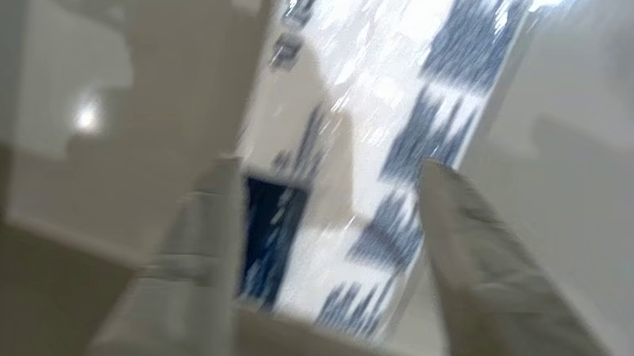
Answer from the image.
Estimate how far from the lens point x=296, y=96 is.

275mm

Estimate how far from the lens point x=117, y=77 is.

277mm

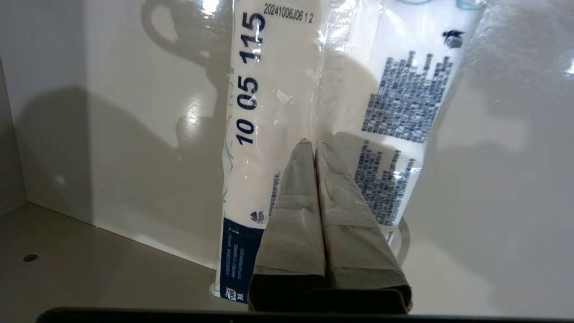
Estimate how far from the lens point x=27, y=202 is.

249mm

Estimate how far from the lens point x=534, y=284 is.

201mm

